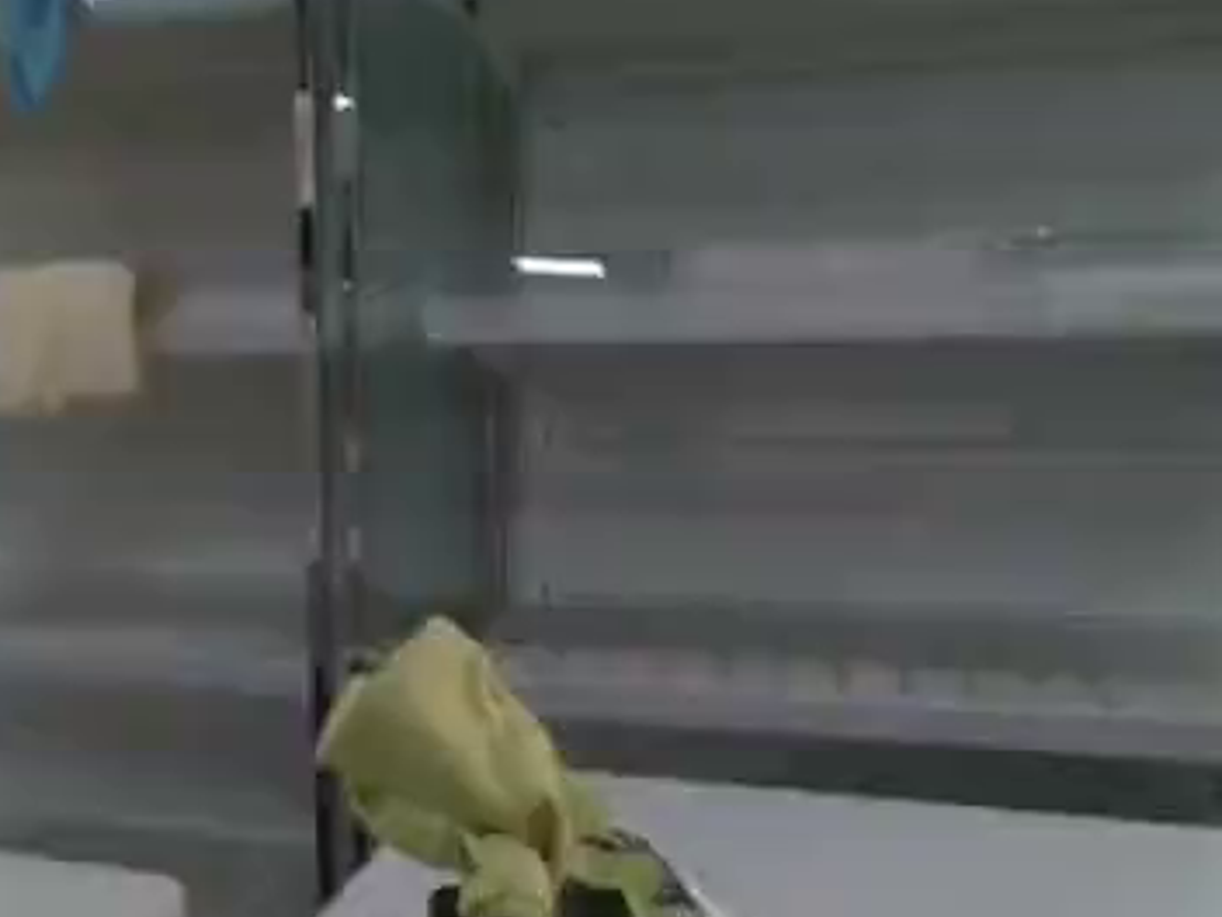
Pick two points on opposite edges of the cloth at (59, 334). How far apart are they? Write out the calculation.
Physical size ~ 14.8 cm
Edges: (56, 266), (63, 408)
Size in pixels = sqrt((63 - 56)**2 + (408 - 266)**2) = 142 px
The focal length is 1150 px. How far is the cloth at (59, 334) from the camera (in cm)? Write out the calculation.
Distance = focal length * physical size / size in pixels = 1150 * 14.8 / 142 = 119.9 cm
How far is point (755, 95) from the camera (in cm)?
133.6
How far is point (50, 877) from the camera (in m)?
0.54
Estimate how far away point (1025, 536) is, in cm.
130.7
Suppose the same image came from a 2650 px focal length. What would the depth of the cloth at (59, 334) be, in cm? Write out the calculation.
Distance = focal length * physical size / size in pixels = 2650 * 14.8 / 142 = 276.2 cm
